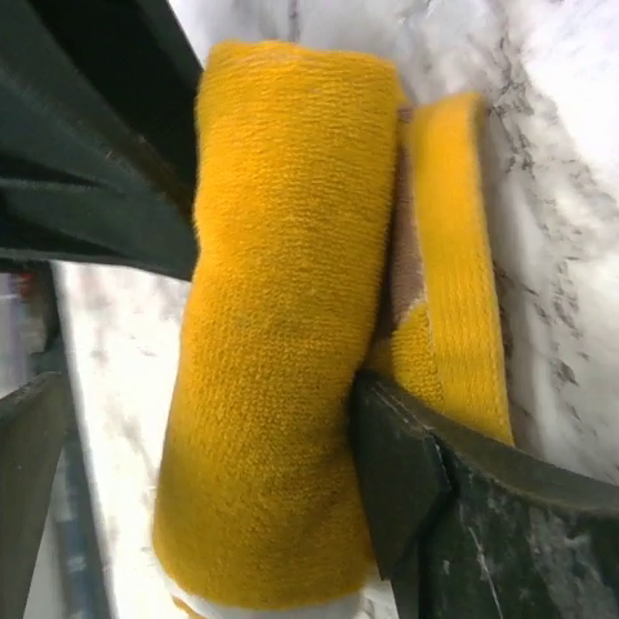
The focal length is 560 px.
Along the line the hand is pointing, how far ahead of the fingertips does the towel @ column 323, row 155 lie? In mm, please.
20
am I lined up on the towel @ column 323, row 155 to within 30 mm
no
